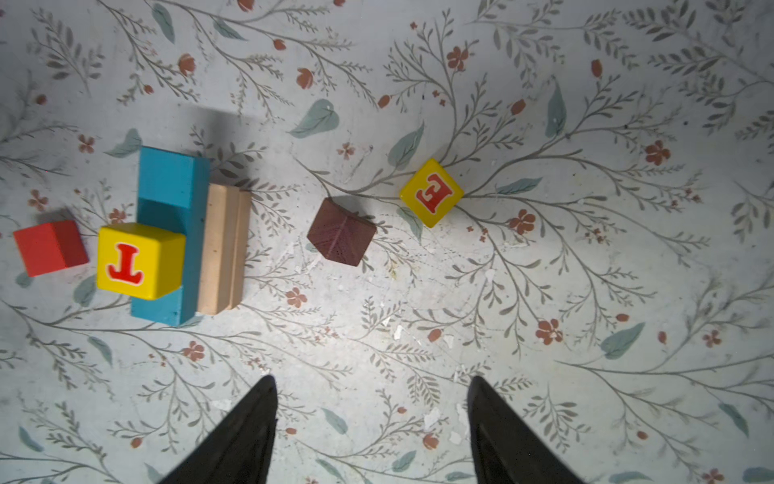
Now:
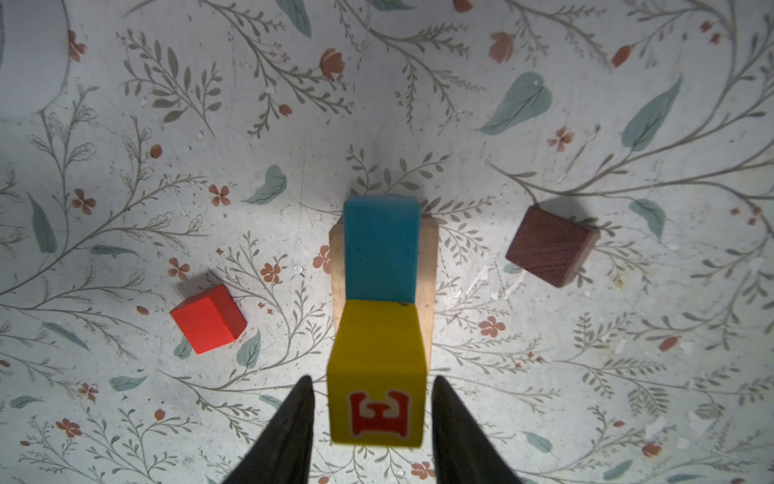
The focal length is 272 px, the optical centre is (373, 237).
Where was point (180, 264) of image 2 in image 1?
[40, 196]
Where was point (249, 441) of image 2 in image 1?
[70, 386]
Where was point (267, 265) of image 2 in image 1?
[115, 210]
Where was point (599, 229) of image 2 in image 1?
[376, 225]
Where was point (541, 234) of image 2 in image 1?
[325, 217]
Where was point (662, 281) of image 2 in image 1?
[424, 277]
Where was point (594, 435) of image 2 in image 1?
[382, 419]
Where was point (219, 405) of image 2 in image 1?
[47, 342]
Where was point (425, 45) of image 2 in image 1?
[253, 66]
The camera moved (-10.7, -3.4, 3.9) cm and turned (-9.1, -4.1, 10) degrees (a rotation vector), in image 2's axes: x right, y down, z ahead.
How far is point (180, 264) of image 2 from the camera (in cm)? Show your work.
Same point in image 1: (40, 196)
Lens distortion: small
Corrected for the turn = (40, 196) rotated by (9.1, 4.1, -10) degrees = (74, 210)
Shift in x = 74 - 180 = -106 px
Pixels from centre = 74 - 373 = -299 px
Depth = (focal length × move right - pixels from centre × move ahead) / shift = (272 × (-10.7) - (-299) × 3.9) / (-106) = (-2910.4 - (-1166.1)) / (-106) = -1744.3 / (-106) = 16.5 cm
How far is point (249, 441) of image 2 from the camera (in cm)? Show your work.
Same point in image 1: (70, 386)
Lens distortion: small, but non-square pixels can throw off triangulation
Depth ≈ 20.6 cm
